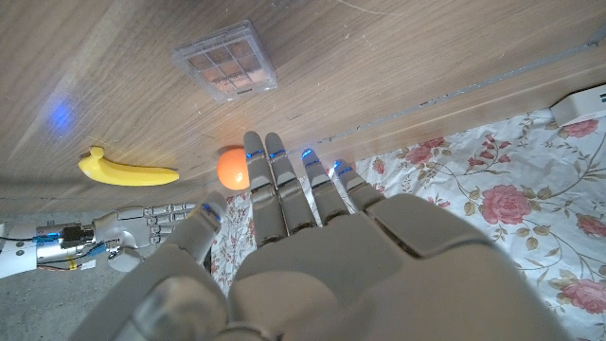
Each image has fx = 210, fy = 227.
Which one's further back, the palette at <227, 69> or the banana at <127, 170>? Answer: The banana
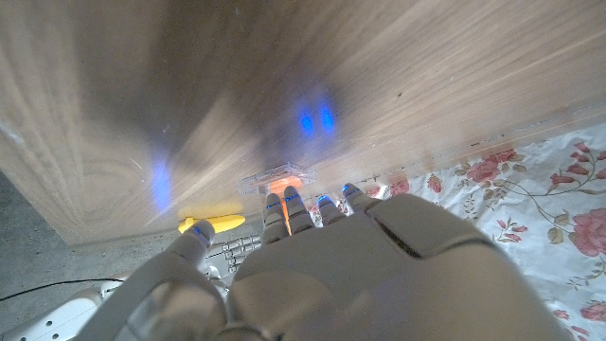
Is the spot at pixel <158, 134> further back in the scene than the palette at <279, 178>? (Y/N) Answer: N
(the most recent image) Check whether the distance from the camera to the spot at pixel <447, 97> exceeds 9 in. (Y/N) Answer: N
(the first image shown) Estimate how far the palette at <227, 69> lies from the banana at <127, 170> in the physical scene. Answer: 13.1 in
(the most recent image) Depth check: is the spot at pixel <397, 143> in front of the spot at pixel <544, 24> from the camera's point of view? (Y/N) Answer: N
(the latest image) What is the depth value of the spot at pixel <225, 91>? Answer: 3.5 in
